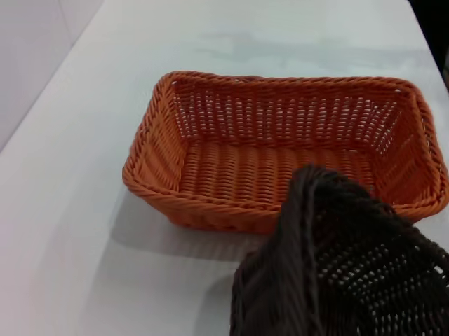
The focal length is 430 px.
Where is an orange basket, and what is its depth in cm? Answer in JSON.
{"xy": [220, 143], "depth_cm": 56.4}
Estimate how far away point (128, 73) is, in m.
0.698
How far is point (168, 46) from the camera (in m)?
0.753
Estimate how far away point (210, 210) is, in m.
0.396
